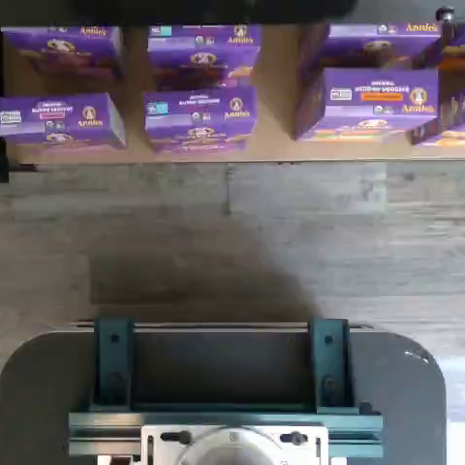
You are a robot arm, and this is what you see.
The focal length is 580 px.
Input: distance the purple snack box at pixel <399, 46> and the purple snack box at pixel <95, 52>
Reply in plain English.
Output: Roughly 0.403 meters.
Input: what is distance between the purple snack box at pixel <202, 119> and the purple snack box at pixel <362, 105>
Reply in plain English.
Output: Around 0.196 meters, point to point.
